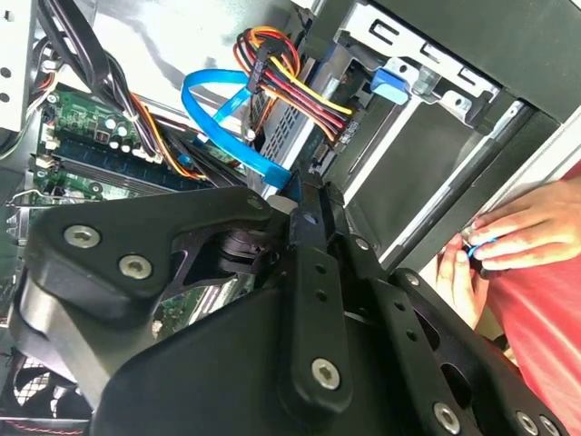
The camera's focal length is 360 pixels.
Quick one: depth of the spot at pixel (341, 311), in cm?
8.2 centimetres

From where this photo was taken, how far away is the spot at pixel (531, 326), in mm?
604 millimetres

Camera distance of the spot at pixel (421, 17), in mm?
131 millimetres

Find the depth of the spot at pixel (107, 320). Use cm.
6.9 centimetres

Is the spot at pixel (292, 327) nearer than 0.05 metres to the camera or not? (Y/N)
N

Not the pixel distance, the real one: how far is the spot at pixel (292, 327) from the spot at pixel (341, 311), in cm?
1.5 centimetres

